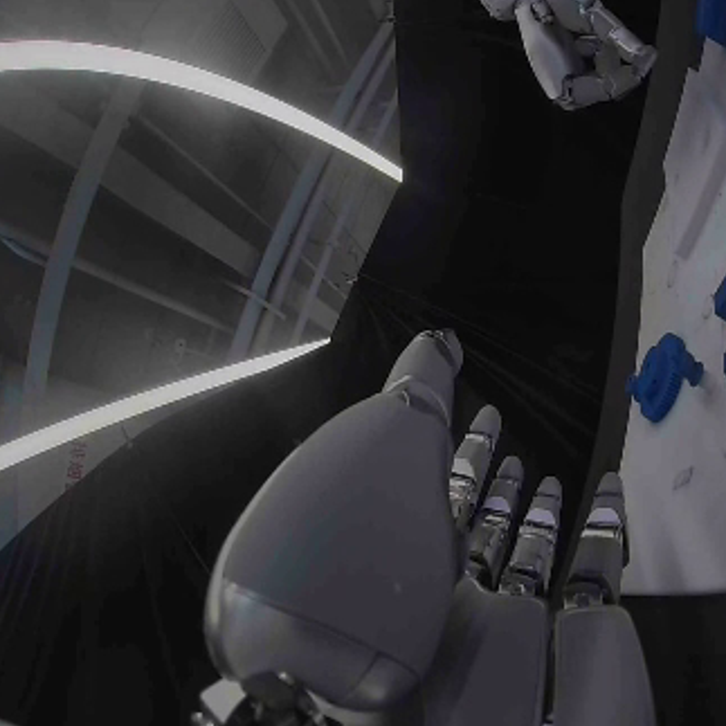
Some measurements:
Question: Identify whichever of the point at (657, 396) and the point at (207, 219) lies farther from the camera.
Answer: the point at (207, 219)

Question: The point at (657, 376) and the point at (147, 300): distance, in feet?
Answer: approx. 9.0 feet

Question: What's the 3D distance the point at (210, 246) to the point at (162, 189), in feet?
Answer: approx. 1.7 feet

Question: How far would I have to move to get from the point at (171, 167) to the point at (207, 219) in a straight line, in feet?
Answer: approx. 1.4 feet

Question: How far does the point at (171, 167) lie from the point of view of this shot, in feet?
Answer: approx. 6.2 feet

Question: Could you check if the point at (162, 189) is closer to the camera than 3 feet? Write 1 for yes and 0 for no.
Answer: 0

Question: From this vantage point, how far off is the point at (210, 246), in feet?
Answer: approx. 7.5 feet

Question: quick q: the point at (657, 376) farther from cam than the point at (147, 300)? Write 1 for yes and 0 for no.
Answer: 0

